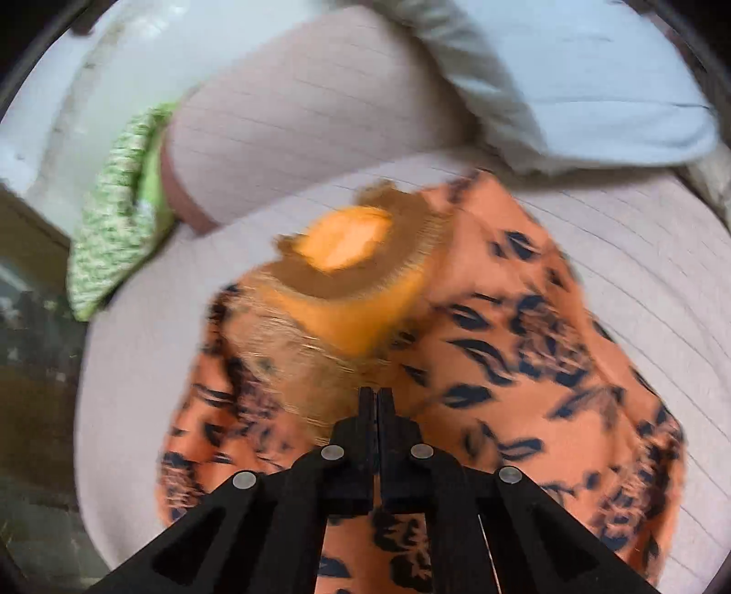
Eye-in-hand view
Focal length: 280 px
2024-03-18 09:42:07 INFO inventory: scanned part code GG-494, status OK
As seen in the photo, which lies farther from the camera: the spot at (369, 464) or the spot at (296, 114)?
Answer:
The spot at (296, 114).
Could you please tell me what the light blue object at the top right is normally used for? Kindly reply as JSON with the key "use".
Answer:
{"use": "resting the head or body on"}
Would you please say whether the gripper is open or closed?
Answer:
It looks closed.
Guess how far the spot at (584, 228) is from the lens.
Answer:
17.5 cm.
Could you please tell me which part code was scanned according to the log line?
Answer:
The scanned part code was GG-494.
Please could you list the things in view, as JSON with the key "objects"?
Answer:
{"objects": ["orange garment with dark floral print", "light blue pillow", "pale striped bolster", "green and white patterned cushion", "pale lined bedding", "black gripper"]}
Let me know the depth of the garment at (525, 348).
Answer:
12.7 cm.
